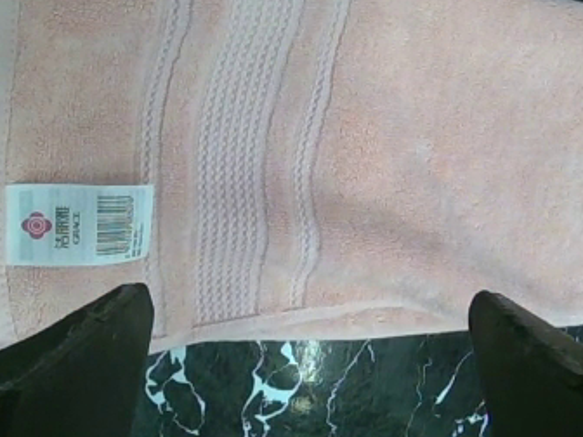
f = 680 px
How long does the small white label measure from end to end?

The longest measurement of the small white label is around 1.9 inches.

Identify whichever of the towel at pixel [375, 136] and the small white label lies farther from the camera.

Between the towel at pixel [375, 136] and the small white label, the greater distance from the camera belongs to the towel.

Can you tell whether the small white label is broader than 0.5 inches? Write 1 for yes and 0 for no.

1

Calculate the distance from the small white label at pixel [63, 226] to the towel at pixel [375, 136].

distance from the small white label at pixel [63, 226] to the towel at pixel [375, 136] is roughly 5.1 inches

